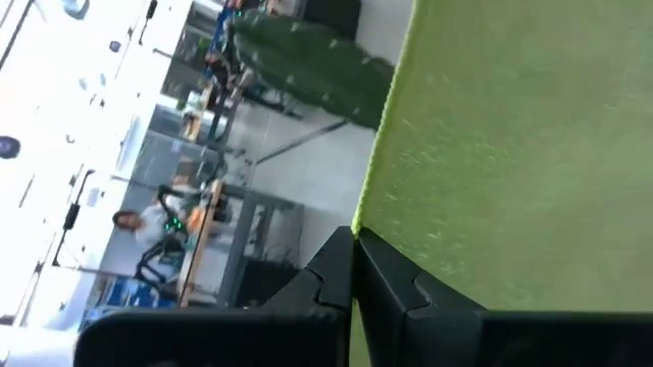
**Need to know if the point at (321, 204) is further from the camera than the point at (128, 76). Yes or no?**
No

**the depth at the point at (166, 73)?**
The point at (166, 73) sits 3.48m from the camera.

**Along the viewing direction, how far away is the point at (14, 230)?**
The point at (14, 230) sits 2.98m from the camera.

**Find out if the point at (52, 43) is farther than 2m from the camera
Yes or no?**
Yes

**At what distance from the camera does the point at (132, 253) appear?**
The range from the camera to the point at (132, 253) is 3.05m.

**What's the z-distance of the point at (77, 294) from the camera?**
The point at (77, 294) sits 3.01m from the camera.

**How distant is the point at (52, 43) from the point at (321, 204)?**
The 3D distance between the point at (321, 204) and the point at (52, 43) comes to 3.01m.

